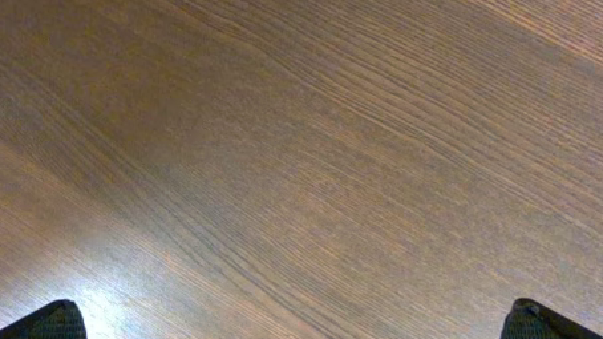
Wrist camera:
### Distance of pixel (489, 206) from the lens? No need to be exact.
31 centimeters

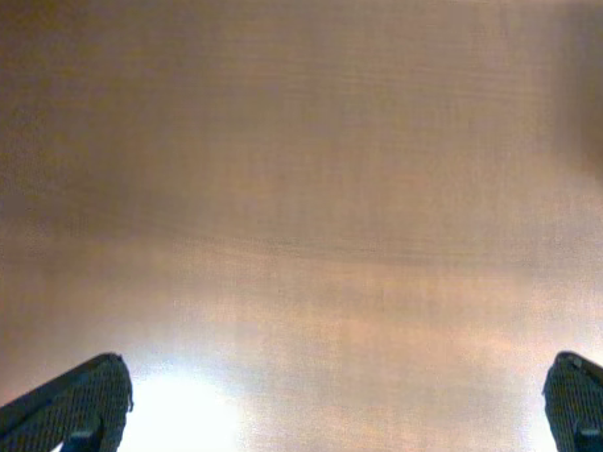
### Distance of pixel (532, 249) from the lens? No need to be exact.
39 centimeters

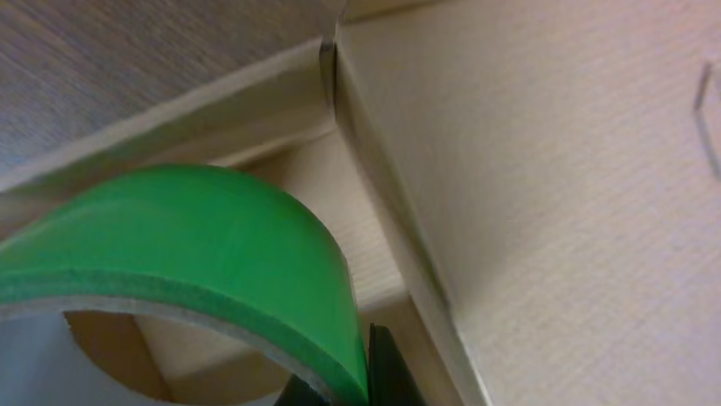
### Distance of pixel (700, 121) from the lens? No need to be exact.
12 centimeters

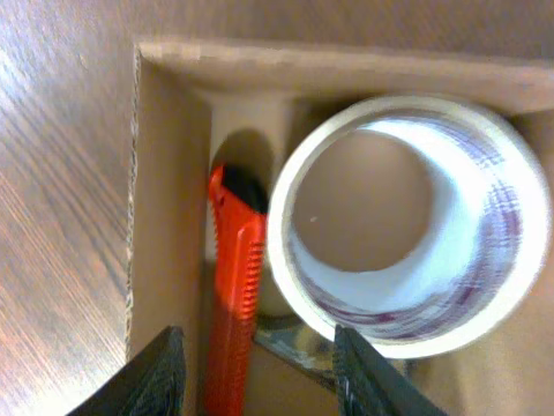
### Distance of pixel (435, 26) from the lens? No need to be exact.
19 centimeters

